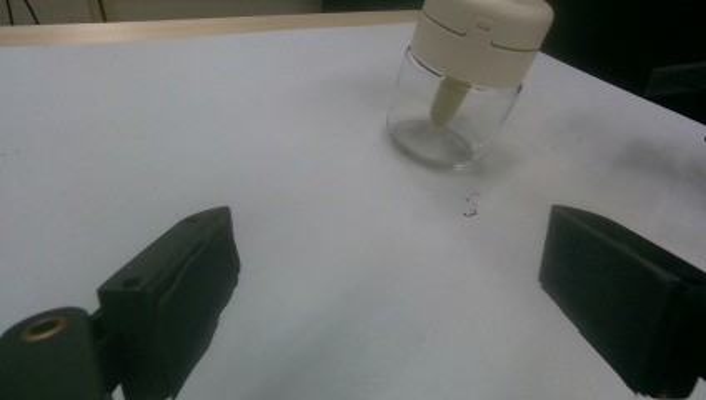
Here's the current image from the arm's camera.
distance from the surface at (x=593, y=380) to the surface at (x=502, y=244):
8.5 centimetres.
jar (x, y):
(x=465, y=82)
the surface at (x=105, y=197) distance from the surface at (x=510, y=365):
22.3 centimetres.
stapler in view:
No.
